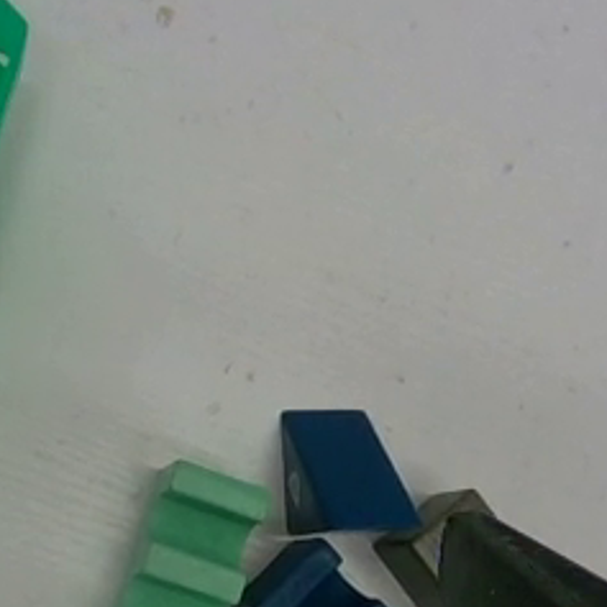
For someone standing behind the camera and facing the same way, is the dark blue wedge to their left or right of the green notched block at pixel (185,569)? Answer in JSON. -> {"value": "right"}
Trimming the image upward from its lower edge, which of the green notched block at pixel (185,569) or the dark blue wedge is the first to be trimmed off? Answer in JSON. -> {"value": "the green notched block"}
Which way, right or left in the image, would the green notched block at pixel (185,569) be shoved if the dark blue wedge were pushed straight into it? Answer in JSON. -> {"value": "left"}
